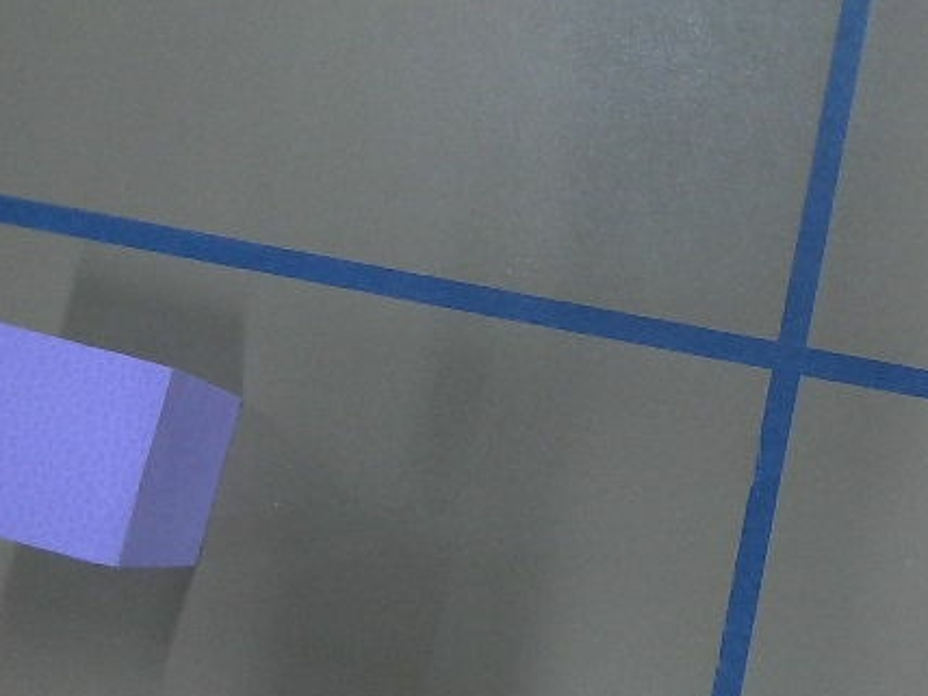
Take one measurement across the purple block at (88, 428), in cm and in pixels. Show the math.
Physical size ~ 5.9 cm
Opposite edges: (56, 550), (109, 351)
Size in pixels = sqrt((109 - 56)**2 + (550 - 351)**2) = 206 px
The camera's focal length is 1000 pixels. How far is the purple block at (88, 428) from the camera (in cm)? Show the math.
Depth = focal length * physical size / size in pixels = 1000 * 5.9 / 206 = 28.6 cm
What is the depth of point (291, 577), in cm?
34.5
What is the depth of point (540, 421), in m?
0.35
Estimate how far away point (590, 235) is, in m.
0.35
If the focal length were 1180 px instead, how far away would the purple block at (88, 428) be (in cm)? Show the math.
Depth = focal length * physical size / size in pixels = 1180 * 5.9 / 206 = 33.8 cm
